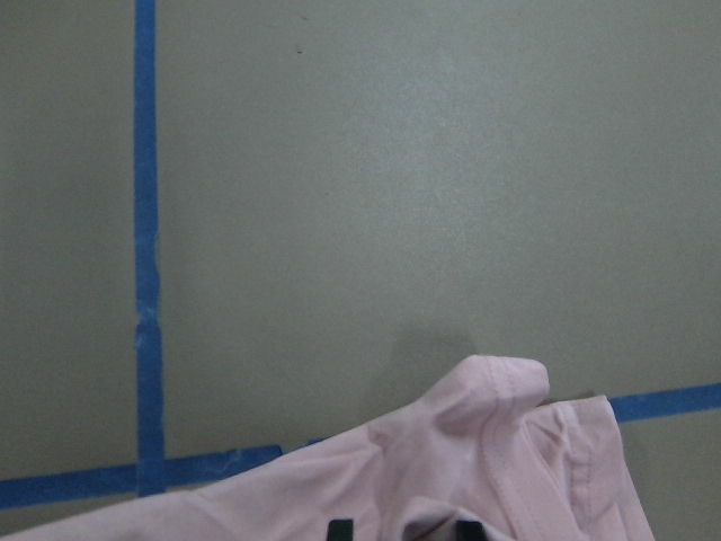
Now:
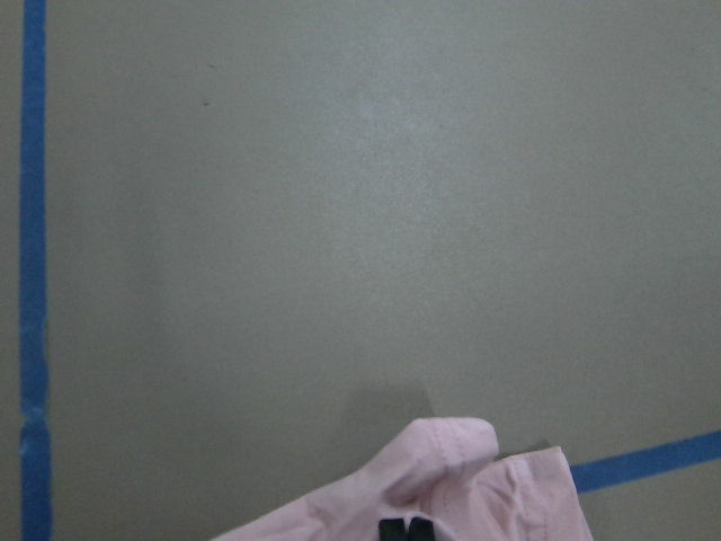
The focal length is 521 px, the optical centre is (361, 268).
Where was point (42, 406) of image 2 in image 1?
[154, 307]
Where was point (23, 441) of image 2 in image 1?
[138, 335]
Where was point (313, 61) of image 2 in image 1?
[398, 16]
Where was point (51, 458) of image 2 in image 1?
[162, 351]
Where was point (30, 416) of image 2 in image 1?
[145, 315]
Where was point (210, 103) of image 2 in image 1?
[303, 51]
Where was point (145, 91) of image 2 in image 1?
[245, 38]
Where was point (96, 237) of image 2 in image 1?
[201, 165]
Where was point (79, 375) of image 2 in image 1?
[186, 284]
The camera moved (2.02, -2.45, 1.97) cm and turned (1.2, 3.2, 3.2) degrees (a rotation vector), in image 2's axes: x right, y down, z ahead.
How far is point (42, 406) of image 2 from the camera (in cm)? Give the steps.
In image 1: (154, 307)
Lens distortion: small
With the camera's turn undone = (154, 307) rotated by (-1.2, -3.2, -3.2) degrees = (122, 332)
Parallax in x = 122 - 42 = 80 px
Pixels from centre = 122 - 361 = -239 px
Depth = (focal length * move right - pixels from centre * move ahead) / parallax = (521 * 2.02 - (-239) * 1.97) / 80 = (1052.42 - (-470.83)) / 80 = 1523.25 / 80 = 19.0 cm
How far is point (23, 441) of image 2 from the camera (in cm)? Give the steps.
In image 1: (138, 335)
Lens distortion: small
With the camera's turn undone = (138, 335) rotated by (-1.2, -3.2, -3.2) degrees = (106, 362)
Parallax in x = 106 - 23 = 83 px
Pixels from centre = 106 - 361 = -255 px
Depth = (focal length * move right - pixels from centre * move ahead) / parallax = (521 * 2.02 - (-255) * 1.97) / 83 = (1052.42 - (-502.35)) / 83 = 1554.77 / 83 = 18.7 cm
